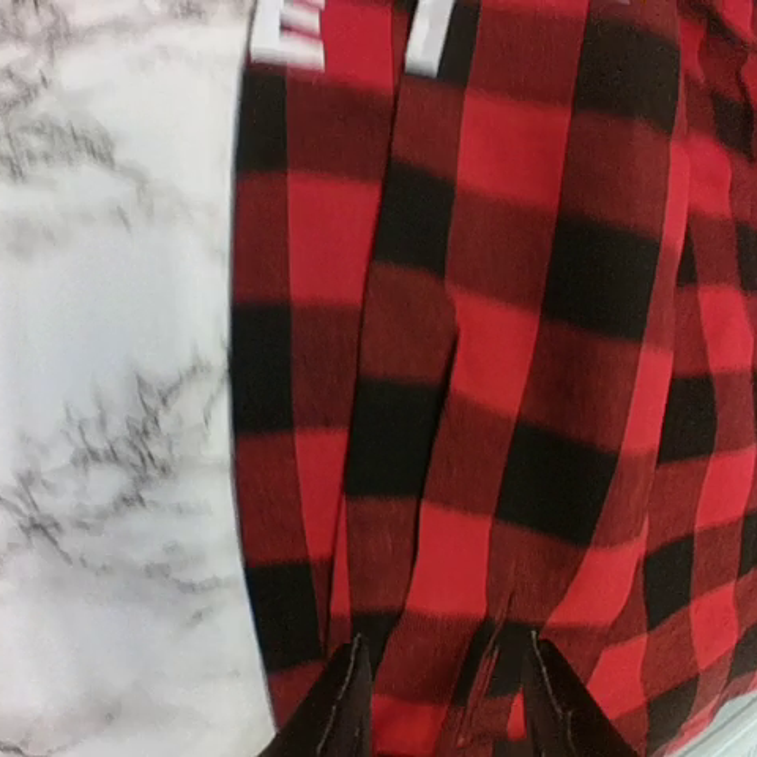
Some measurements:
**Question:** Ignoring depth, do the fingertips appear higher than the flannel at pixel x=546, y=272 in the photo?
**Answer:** no

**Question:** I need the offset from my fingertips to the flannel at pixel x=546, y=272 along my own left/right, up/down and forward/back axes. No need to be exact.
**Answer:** right by 1in, then up by 2in, then forward by 4in

